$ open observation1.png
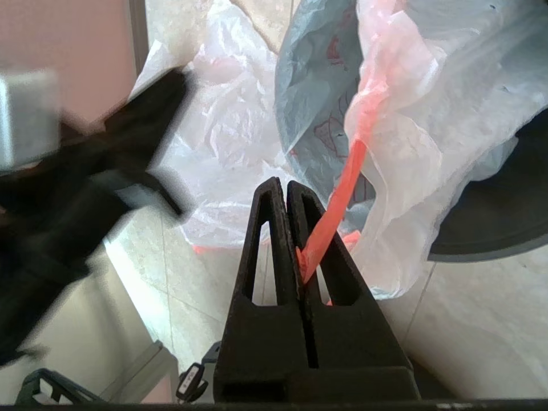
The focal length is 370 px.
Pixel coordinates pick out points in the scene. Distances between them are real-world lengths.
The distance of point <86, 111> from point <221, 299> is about 21.3 in.
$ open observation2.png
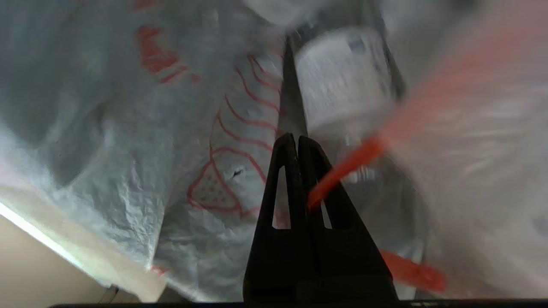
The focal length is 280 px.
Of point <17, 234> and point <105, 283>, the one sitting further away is point <105, 283>.
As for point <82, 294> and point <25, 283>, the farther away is point <82, 294>.
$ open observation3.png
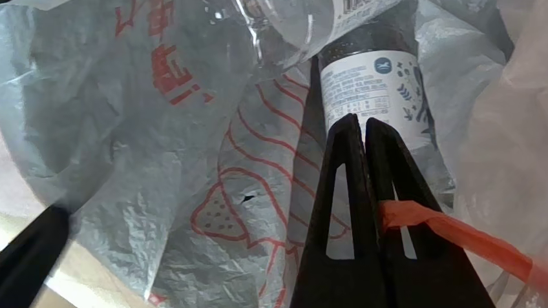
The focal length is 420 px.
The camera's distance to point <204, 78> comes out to 7.4 in.
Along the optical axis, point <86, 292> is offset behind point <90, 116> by 33.3 in.
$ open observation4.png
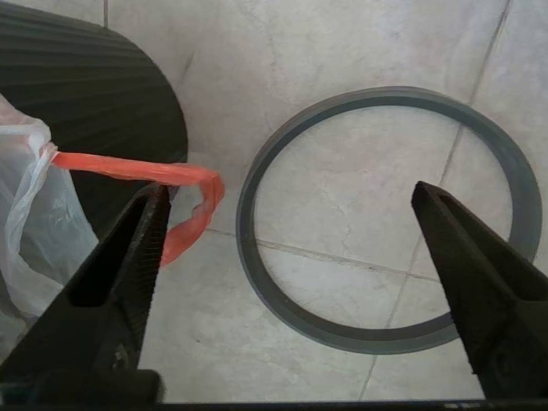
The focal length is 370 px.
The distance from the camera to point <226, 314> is 16.4 in.
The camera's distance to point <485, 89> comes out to 11.3 in.
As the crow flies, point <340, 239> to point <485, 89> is 6.8 in.
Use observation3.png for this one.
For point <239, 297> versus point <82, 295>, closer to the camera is point <239, 297>.
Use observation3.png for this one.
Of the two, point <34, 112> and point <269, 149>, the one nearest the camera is point <34, 112>.
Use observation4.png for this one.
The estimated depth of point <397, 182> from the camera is 12.9 in.
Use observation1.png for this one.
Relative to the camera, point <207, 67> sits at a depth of 24.1 in.
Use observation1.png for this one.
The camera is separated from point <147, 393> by 44.0 in.
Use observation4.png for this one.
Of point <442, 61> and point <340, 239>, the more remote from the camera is point <340, 239>.
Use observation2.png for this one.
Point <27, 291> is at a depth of 30.4 in.
